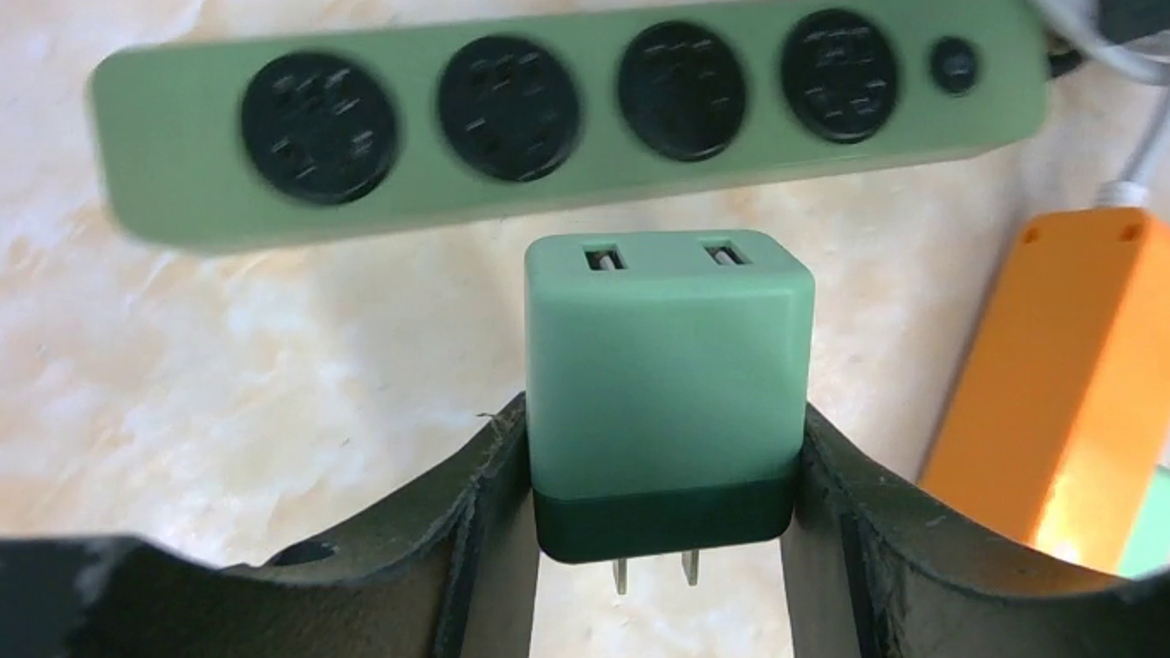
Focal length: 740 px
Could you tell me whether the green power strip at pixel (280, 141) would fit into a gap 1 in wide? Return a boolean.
False

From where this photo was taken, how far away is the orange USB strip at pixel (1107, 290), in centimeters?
19.6

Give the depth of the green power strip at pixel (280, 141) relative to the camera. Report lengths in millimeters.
170

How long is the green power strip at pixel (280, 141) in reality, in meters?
0.245

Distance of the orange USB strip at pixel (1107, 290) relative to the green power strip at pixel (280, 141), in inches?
8.3

